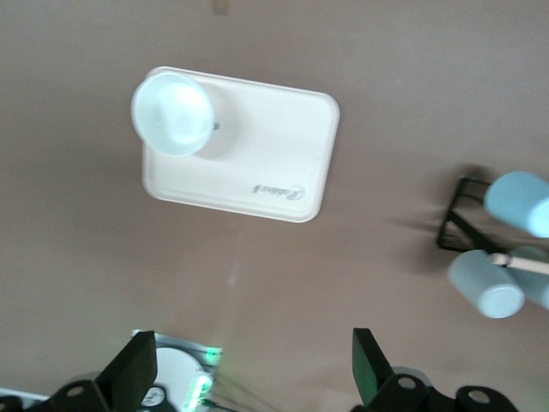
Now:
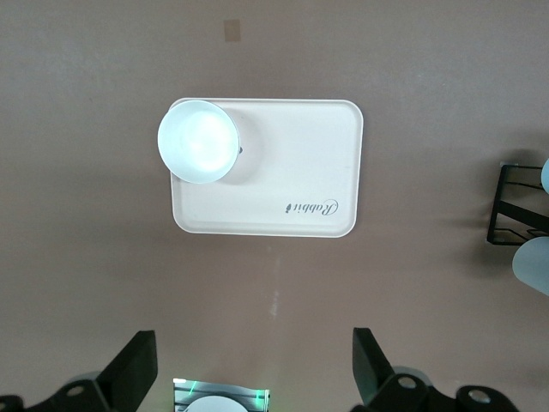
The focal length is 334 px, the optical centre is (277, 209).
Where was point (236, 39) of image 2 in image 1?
[223, 13]
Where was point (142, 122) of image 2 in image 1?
[120, 84]
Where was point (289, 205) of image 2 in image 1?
[257, 186]
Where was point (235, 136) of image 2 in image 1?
[211, 112]
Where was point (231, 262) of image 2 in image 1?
[196, 231]
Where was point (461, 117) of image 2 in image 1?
[431, 126]
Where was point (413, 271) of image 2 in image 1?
[364, 262]
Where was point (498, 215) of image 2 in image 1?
[448, 222]
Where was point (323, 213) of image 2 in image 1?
[289, 198]
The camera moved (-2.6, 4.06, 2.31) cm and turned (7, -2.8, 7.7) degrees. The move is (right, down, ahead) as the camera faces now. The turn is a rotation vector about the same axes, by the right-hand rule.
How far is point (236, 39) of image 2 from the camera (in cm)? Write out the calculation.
Match in image 1: (223, 13)
Lens distortion: small
Without the rotation = (223, 13) rotated by (-7, 2.8, -7.7) degrees = (221, 73)
Parallax in y = 73 − 39 = 34 px
Pixels from centre = 73 − 209 = -136 px
Depth = (focal length × move down − pixels from centre × move ahead) / parallax = (334 × 4.06 − (-136) × 2.31) / 34 = (1356.04 − (-314.16)) / 34 = 1670.2 / 34 = 49.1 cm
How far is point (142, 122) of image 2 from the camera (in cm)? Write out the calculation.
Match in image 1: (120, 84)
Lens distortion: small
Without the rotation = (120, 84) rotated by (-7, 2.8, -7.7) degrees = (132, 150)
Parallax in y = 150 − 122 = 28 px
Pixels from centre = 150 − 209 = -59 px
Depth = (focal length × move down − pixels from centre × move ahead) / parallax = (334 × 4.06 − (-59) × 2.31) / 28 = (1356.04 − (-136.29)) / 28 = 1492.33 / 28 = 53.3 cm
